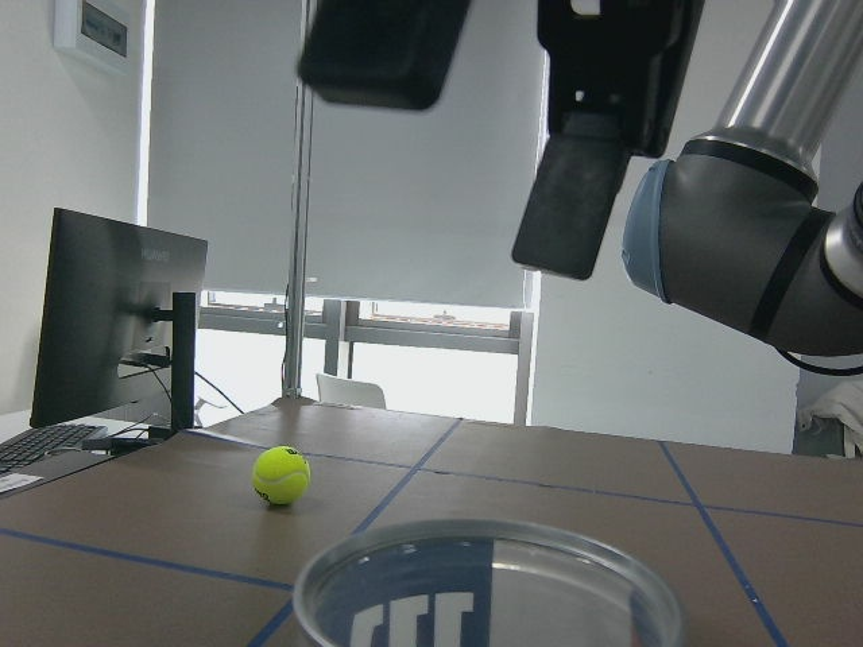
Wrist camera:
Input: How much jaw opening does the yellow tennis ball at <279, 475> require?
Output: About 6.5 centimetres
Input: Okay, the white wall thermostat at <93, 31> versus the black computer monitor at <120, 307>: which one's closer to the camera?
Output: The black computer monitor
